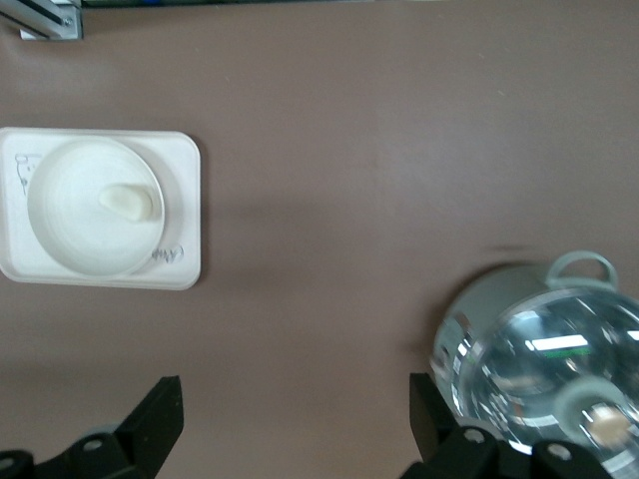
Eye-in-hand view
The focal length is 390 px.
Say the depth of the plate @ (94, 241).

The depth is 567 mm.

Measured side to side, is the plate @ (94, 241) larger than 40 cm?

nope

